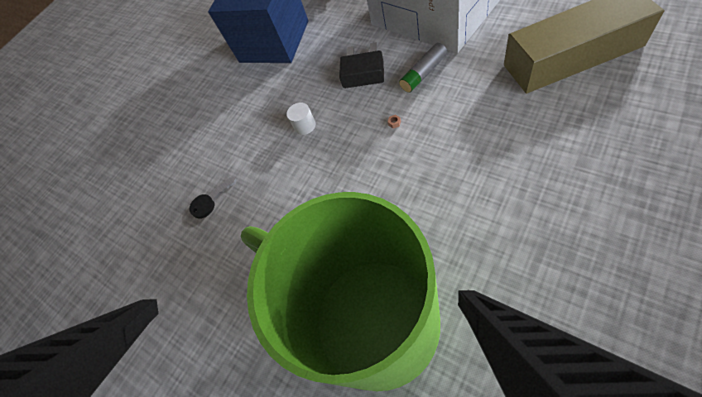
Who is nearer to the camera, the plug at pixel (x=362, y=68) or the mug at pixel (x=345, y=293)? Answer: The mug.
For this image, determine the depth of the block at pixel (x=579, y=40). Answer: 28.2 cm.
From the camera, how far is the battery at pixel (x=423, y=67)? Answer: 33.1 cm.
